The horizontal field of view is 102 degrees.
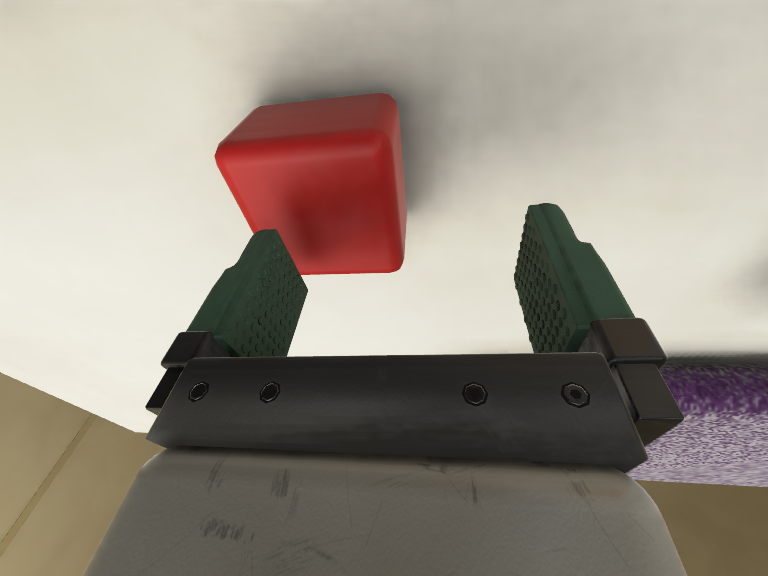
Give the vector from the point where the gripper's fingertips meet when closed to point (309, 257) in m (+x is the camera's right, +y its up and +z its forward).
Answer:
(-0.045, 0.001, 0.029)

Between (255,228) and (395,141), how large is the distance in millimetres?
76

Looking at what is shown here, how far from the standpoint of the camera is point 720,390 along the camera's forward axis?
265mm

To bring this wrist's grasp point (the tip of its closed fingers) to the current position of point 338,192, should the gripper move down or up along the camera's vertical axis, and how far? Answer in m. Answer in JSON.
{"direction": "up", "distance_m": 0.026}

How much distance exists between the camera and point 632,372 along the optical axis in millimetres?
65

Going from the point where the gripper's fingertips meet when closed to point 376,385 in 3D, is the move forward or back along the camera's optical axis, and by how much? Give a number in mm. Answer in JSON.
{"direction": "back", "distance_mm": 66}

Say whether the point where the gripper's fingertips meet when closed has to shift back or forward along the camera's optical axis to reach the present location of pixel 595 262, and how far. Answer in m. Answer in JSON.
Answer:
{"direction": "back", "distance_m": 0.045}

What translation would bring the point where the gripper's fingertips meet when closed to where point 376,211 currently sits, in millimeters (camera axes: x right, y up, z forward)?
(-10, 19, 5)

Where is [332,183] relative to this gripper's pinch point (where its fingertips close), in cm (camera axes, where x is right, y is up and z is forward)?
(-2.8, 2.9, -0.4)

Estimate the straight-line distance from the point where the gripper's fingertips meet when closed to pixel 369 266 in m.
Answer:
0.033

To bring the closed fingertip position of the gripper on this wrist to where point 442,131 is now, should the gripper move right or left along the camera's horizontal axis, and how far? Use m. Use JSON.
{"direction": "right", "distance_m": 0.024}

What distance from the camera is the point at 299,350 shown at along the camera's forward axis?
344 millimetres

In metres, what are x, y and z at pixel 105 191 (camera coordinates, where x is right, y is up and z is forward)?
(-0.185, 0.064, 0.207)

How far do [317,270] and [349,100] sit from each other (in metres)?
0.082

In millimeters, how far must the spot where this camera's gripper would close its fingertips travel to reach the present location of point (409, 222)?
80

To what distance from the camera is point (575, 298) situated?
0.260 ft

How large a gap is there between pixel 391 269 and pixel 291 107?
89 mm

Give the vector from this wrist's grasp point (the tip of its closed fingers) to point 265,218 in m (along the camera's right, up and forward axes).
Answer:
(-0.061, 0.018, 0.013)

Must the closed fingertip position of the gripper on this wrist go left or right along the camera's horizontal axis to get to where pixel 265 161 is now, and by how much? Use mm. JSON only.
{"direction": "left", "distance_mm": 53}

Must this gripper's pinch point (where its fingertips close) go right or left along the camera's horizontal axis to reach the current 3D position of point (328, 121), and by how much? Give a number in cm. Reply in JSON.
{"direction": "left", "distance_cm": 2.9}
